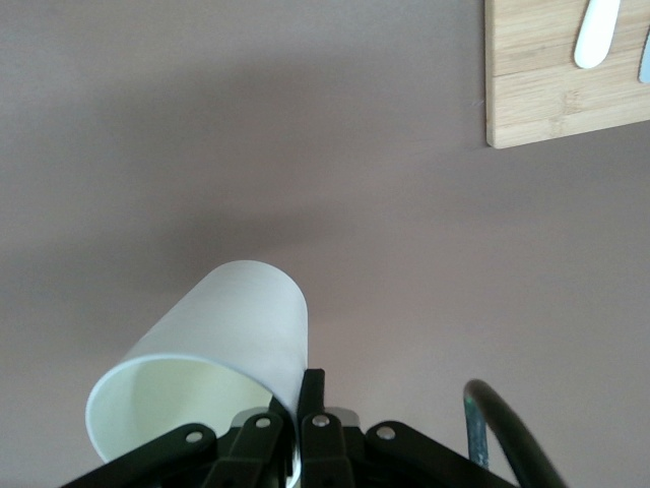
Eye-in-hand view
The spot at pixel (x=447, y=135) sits 317 millimeters from the camera.
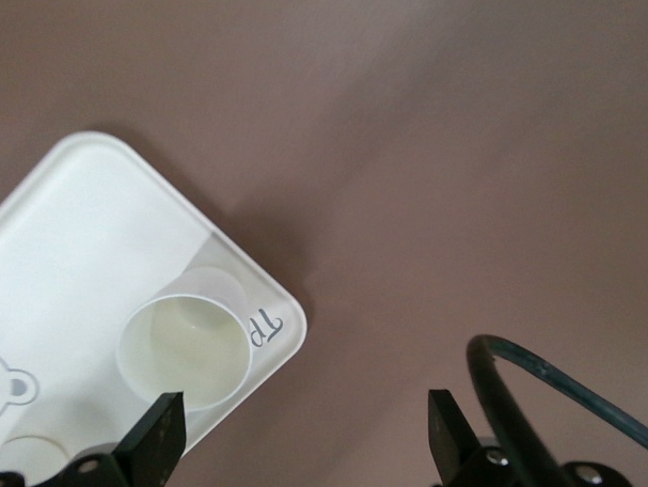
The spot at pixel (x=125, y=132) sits 285 millimeters from the camera.
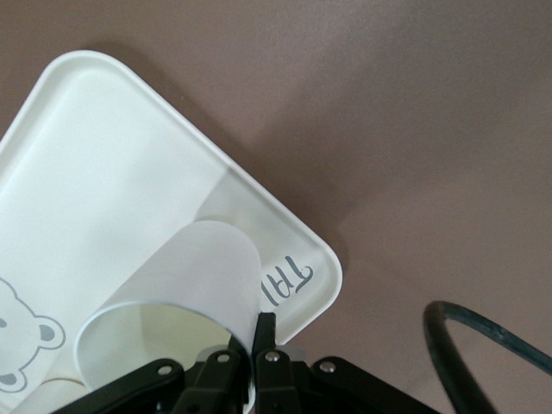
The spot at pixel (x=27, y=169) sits 212 millimeters from the camera.
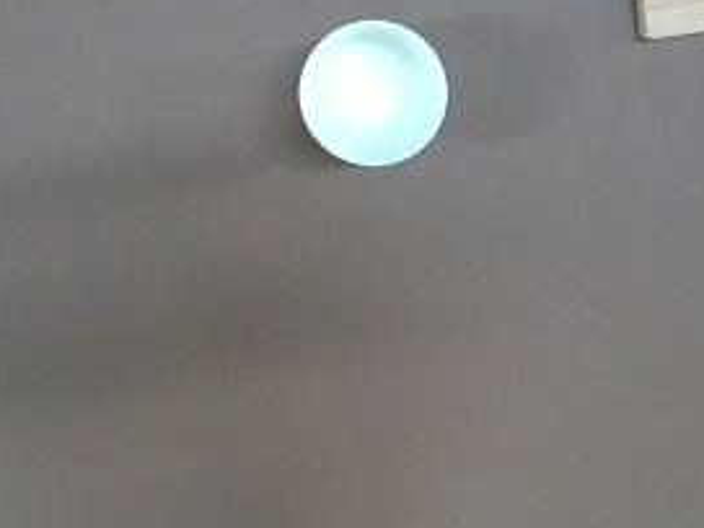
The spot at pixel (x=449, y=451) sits 662 millimeters from the camera.
